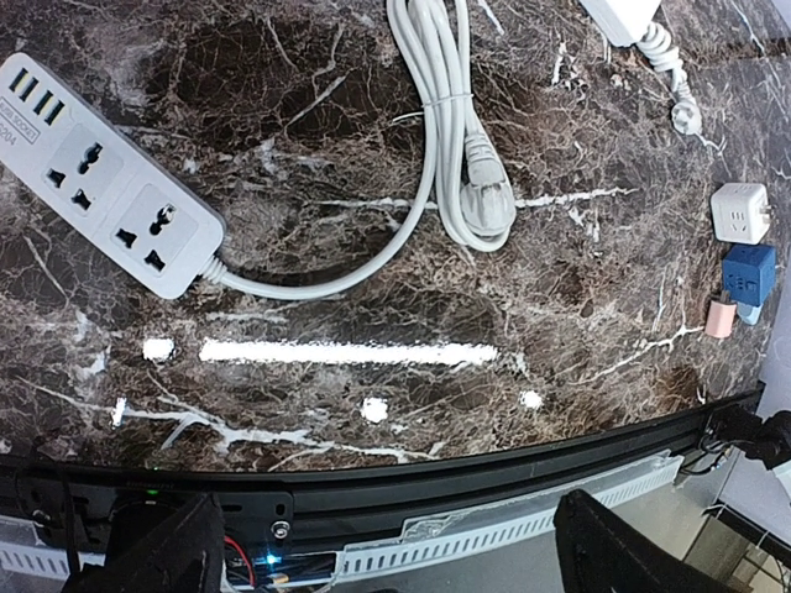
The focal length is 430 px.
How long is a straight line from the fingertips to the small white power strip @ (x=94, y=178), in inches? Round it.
8 inches
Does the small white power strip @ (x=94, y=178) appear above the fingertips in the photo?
yes
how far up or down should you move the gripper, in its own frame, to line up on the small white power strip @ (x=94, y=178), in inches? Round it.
3 inches up
